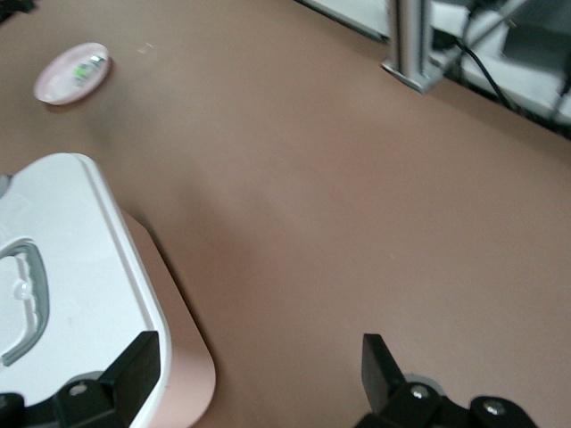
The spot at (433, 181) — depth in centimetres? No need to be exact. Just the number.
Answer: 40
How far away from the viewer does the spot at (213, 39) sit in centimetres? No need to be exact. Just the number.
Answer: 69
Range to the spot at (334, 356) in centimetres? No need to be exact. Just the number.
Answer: 34
